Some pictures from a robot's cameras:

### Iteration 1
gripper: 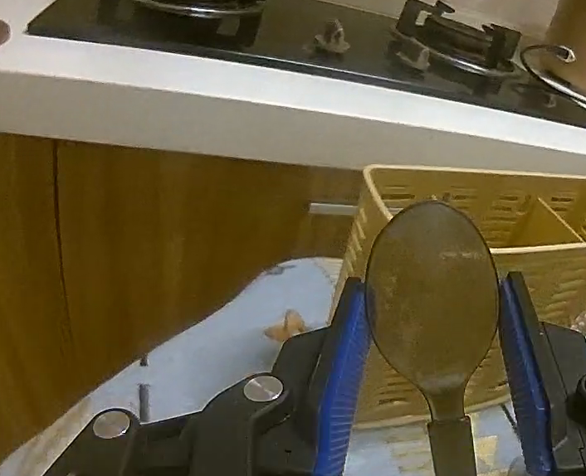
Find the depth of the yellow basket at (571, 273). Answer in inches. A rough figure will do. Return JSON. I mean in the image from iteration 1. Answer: {"answer_in": 10}
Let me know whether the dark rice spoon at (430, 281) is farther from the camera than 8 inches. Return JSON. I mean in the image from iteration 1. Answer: {"answer": false}

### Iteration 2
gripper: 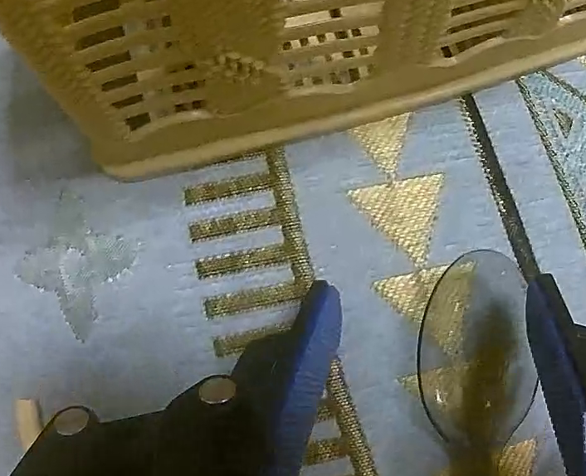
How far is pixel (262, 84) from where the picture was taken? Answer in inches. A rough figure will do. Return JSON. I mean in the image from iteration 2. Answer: {"answer_in": 5}
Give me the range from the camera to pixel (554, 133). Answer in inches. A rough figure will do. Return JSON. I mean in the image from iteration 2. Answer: {"answer_in": 6}

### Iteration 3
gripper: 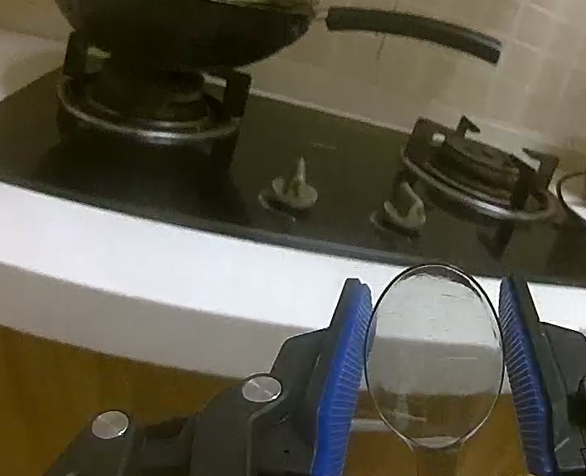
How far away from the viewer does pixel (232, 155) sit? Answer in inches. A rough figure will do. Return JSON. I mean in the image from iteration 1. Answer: {"answer_in": 16}
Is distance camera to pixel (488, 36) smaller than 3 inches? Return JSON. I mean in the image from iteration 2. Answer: {"answer": false}
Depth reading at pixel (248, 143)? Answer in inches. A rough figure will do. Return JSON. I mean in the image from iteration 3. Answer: {"answer_in": 21}
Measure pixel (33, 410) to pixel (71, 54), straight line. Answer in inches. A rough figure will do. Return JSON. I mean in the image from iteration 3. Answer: {"answer_in": 15}
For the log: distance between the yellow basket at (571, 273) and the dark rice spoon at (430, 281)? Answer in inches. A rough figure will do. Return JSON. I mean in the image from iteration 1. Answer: {"answer_in": 7}
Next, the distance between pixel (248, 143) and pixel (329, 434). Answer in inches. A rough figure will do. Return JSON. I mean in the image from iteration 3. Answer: {"answer_in": 19}
